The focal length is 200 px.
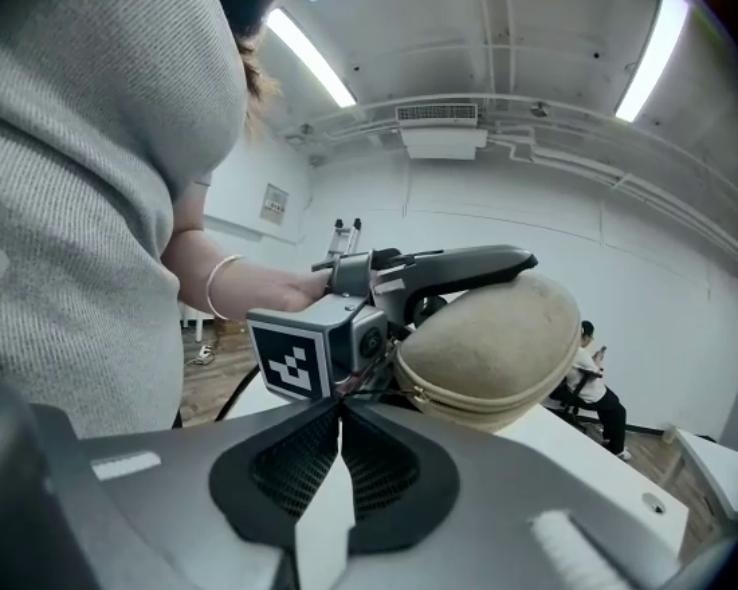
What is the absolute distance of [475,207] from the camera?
2.22 meters

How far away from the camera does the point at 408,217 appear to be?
2.55m

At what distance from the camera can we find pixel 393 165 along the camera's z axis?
2634 millimetres

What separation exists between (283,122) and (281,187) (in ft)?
3.06

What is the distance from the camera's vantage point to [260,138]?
2.15 metres

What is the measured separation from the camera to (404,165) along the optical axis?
2.57 m

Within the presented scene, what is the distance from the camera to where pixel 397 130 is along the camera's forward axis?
7.165ft

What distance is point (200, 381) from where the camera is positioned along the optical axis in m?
1.16

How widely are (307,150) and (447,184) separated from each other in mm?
2185

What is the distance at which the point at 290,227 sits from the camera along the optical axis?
3.05 metres

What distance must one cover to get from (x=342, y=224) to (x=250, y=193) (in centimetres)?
137.0

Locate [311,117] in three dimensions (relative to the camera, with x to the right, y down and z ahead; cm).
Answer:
(-65.8, -228.6, 206.2)

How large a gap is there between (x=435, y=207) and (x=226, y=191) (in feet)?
8.50

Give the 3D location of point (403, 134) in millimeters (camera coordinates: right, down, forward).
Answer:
(425, -1790, 1963)

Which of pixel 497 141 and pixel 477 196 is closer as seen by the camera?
pixel 497 141

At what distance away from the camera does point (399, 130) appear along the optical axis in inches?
85.56

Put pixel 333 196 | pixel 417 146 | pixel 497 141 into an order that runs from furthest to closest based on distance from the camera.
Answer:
pixel 333 196, pixel 417 146, pixel 497 141

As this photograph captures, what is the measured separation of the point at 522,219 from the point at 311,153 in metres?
3.13

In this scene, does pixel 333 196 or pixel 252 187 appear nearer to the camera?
pixel 252 187

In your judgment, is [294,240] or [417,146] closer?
[417,146]

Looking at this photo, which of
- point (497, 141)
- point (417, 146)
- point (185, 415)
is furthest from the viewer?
point (417, 146)

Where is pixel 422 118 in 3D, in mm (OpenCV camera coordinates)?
(593, -1808, 1722)

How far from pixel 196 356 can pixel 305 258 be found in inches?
84.72
